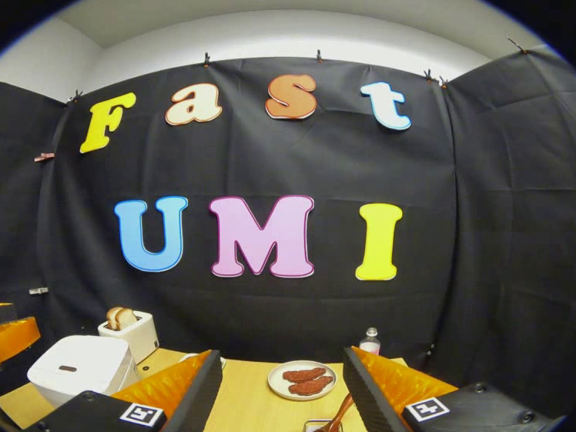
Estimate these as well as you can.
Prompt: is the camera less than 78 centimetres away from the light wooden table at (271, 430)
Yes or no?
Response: yes

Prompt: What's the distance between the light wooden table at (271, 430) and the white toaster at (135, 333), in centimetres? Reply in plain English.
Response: The vector from the light wooden table at (271, 430) to the white toaster at (135, 333) has a length of 54.6 centimetres.

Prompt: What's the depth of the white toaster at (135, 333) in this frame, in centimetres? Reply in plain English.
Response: From the lens, the white toaster at (135, 333) is about 60.2 centimetres away.

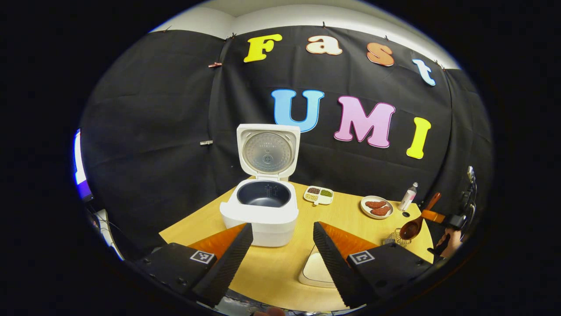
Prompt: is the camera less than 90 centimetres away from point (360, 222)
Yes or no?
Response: yes

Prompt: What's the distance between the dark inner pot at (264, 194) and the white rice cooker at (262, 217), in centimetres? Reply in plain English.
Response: The vector from the dark inner pot at (264, 194) to the white rice cooker at (262, 217) has a length of 26.5 centimetres.

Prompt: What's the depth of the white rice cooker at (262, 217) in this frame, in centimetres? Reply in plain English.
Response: From the lens, the white rice cooker at (262, 217) is about 33.0 centimetres away.

